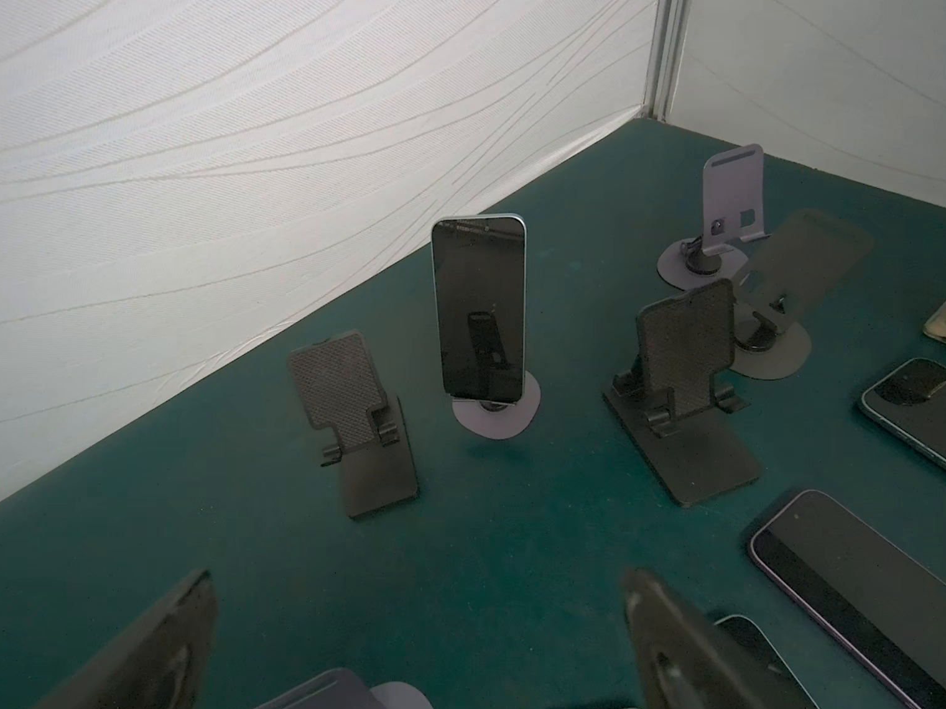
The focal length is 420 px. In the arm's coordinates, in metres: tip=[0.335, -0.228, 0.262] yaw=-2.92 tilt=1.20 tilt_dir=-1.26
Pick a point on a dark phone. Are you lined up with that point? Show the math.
Dark phone: pixel (477, 244)
Where the gripper would land if lowered vertically: (504, 697)
Offset right in the image ≈ 0.030 m (measured in the arm's xy plane; from this camera angle, the point appears left of the landing spot)
Offset up in the image ≈ 0.236 m
Image right, in the arm's axes = (cos(yaw), sin(yaw)) = (cos(-2.92), sin(-2.92)) = (-0.976, -0.220)
Image up, in the arm's axes = (-sin(yaw), cos(yaw)) = (0.220, -0.976)
Move = offset right × image right + offset up × image up = 0.030 × (-0.976, -0.220) + 0.236 × (0.220, -0.976) = (0.023, -0.237) m
New position = tip + move = (0.335, -0.228) + (0.023, -0.237) = (0.358, -0.465) m
Length of the move = √(0.023² + (-0.237)²) = 0.238 m
Lined up (within 0.02 m)? 0.238 ≥ 0.02, so no
